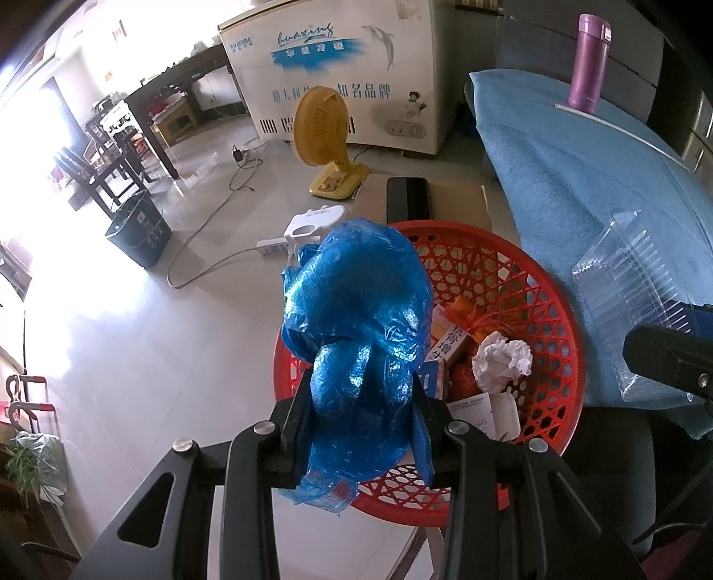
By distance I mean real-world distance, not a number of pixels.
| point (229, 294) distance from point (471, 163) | 1.195 m |
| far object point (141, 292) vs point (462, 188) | point (141, 292) |
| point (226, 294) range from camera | 0.934 m |
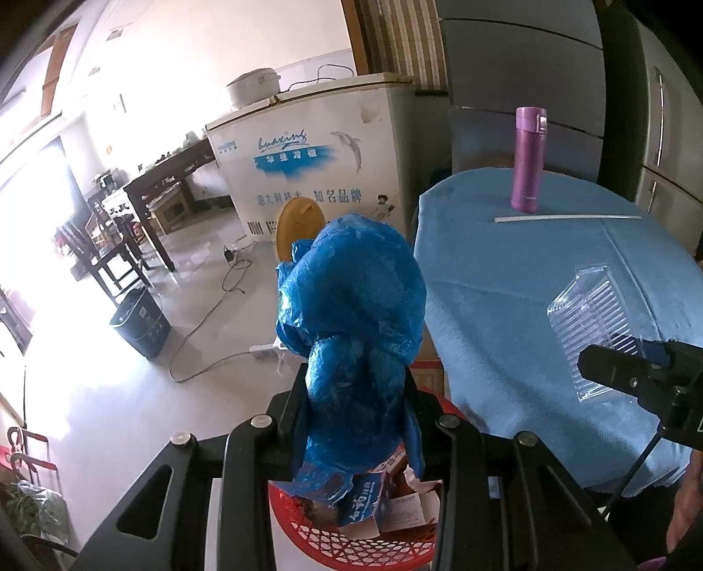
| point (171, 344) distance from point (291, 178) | 1.086 m |
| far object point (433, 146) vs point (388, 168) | point (433, 146) |
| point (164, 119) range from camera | 1.867 m |
